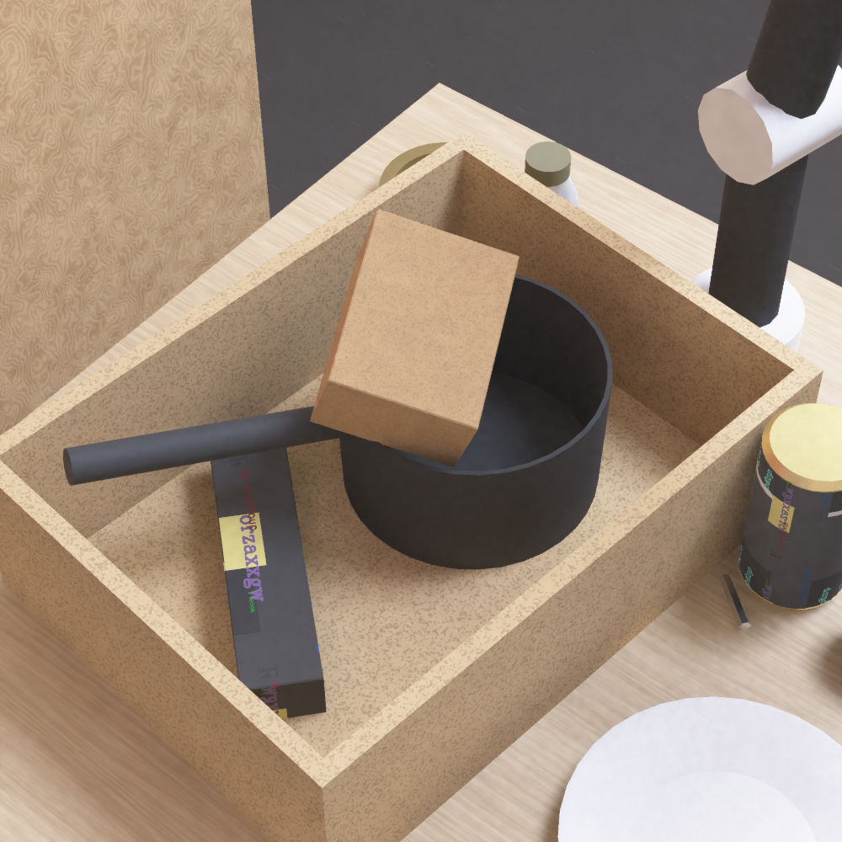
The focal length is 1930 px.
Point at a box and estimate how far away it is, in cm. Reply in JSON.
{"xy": [416, 339], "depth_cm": 111.0}
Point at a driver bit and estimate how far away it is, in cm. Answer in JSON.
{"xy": [734, 601], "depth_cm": 117.0}
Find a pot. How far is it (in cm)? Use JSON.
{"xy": [438, 503], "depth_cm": 114.5}
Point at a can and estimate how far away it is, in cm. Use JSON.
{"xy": [796, 509], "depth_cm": 110.1}
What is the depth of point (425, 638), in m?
1.159
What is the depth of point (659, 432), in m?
1.264
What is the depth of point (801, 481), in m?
1.086
